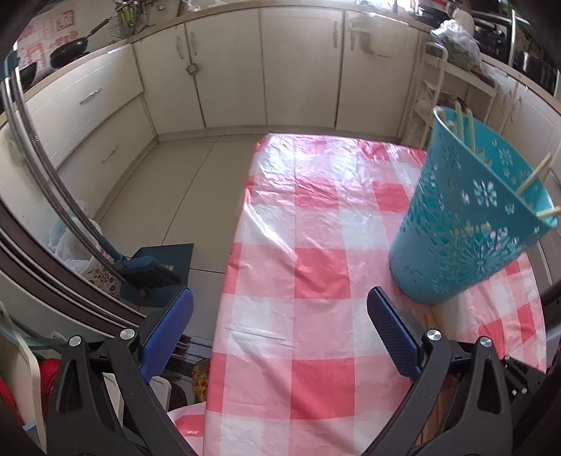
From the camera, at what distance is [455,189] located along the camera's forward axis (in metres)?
0.097

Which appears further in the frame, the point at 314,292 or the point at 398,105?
the point at 398,105

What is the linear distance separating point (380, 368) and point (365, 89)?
1.113 metres

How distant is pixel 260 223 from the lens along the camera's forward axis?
0.797ft

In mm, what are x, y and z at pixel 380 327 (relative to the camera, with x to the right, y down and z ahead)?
(50, 49, 90)

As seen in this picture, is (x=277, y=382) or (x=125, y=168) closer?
(x=277, y=382)

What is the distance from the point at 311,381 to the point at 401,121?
48.87 inches

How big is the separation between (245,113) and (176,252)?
0.804 meters

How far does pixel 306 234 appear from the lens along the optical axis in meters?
0.237

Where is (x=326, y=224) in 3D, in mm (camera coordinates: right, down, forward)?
(55, -4, 244)

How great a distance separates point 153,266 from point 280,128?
3.212 feet

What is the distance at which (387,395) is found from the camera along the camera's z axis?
0.424 ft

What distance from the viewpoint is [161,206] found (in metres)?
0.869

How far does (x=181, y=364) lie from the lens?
0.500 metres

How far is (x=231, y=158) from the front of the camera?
1045 millimetres

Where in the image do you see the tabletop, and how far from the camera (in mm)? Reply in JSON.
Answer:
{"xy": [316, 246], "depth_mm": 228}

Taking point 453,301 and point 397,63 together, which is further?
point 397,63

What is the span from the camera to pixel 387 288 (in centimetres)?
19.6
